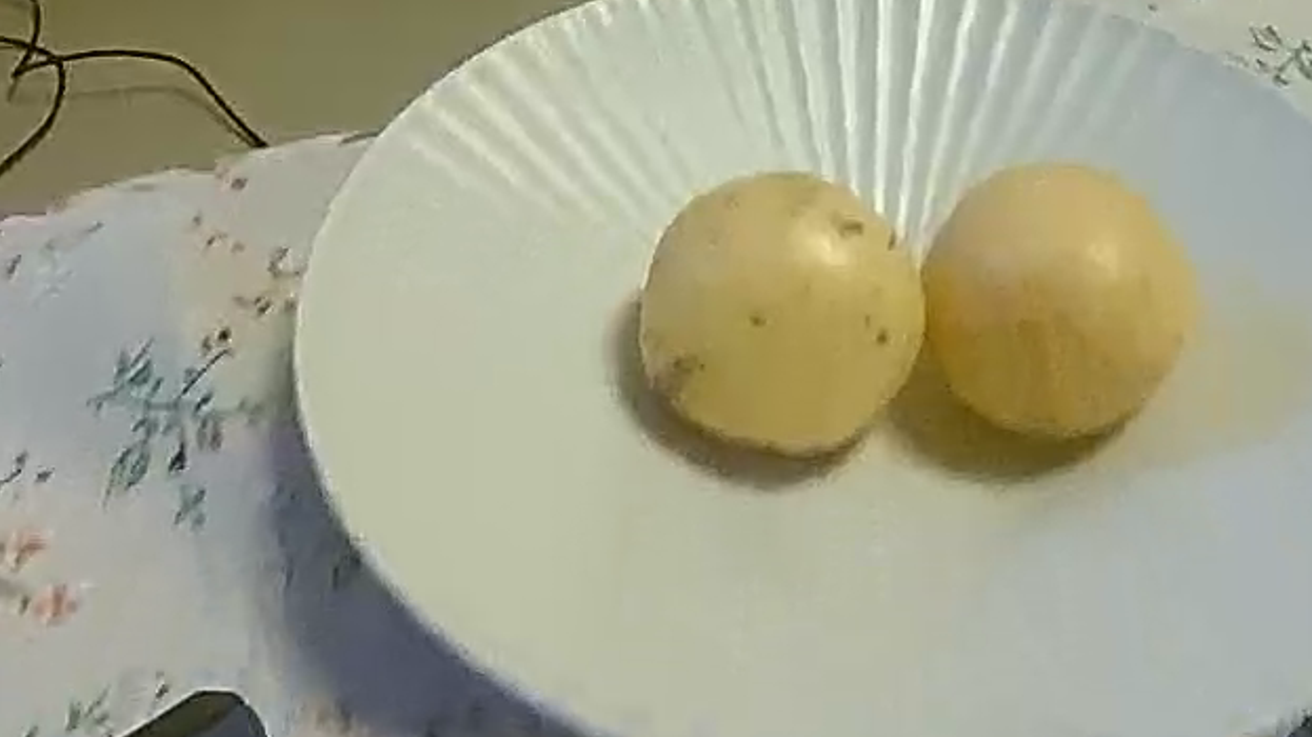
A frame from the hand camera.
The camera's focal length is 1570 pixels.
Question: distance camera the white ribbed plate
1: 26 centimeters 2: 54 centimeters
Answer: 1: 26 centimeters

Question: distance camera the pale yellow fruit near <780, 327>
1: 42 centimeters 2: 27 centimeters
Answer: 2: 27 centimeters

Question: Is the pale yellow fruit near <780, 327>'s width under 10 centimeters?
1: Yes 2: No
Answer: 1: Yes

